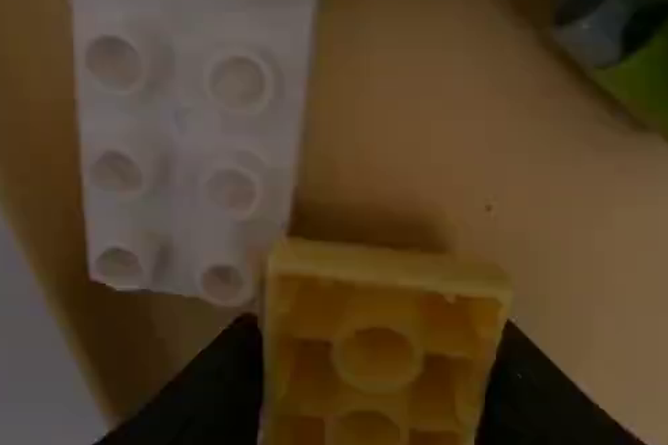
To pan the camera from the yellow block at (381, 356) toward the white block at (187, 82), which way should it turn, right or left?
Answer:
left
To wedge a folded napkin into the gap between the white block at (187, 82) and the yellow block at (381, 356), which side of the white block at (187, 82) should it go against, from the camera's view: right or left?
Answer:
right
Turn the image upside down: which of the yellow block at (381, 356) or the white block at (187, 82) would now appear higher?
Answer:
the yellow block
